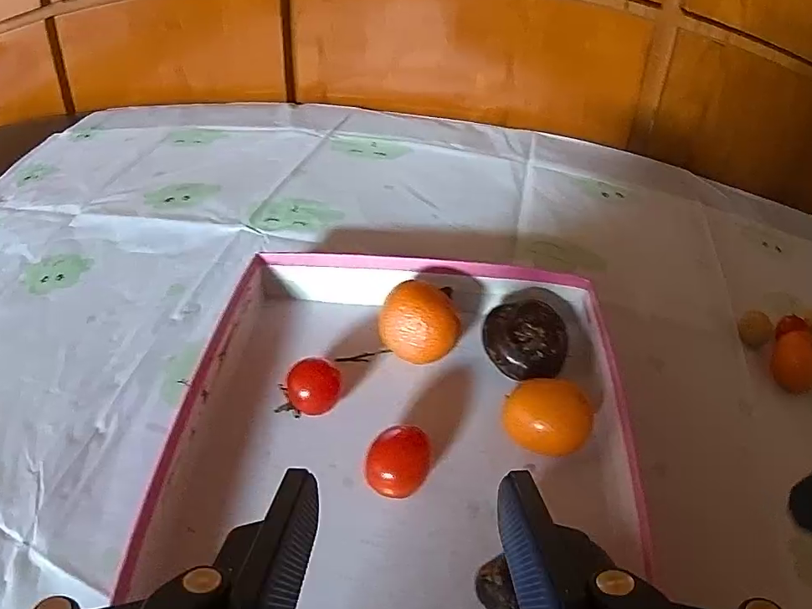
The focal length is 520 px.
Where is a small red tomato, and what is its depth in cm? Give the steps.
Pixel: (398, 463)
Edge pixels: (398, 426), (398, 497)
Span in the image = 497 - 426 = 71 px
Actual span: about 2.8 cm
Distance = focal length * actual span / span in the image = 520 * 2.8 / 71 = 20.5 cm
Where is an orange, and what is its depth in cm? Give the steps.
Pixel: (416, 324)
Edge pixels: (383, 305), (456, 341)
Span in the image = sqrt((456 - 383)^2 + (341 - 305)^2) = 81 px
Actual span: about 3.8 cm
Distance = focal length * actual span / span in the image = 520 * 3.8 / 81 = 24.4 cm
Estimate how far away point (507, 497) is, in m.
0.111
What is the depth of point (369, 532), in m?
0.197
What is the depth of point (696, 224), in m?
0.379
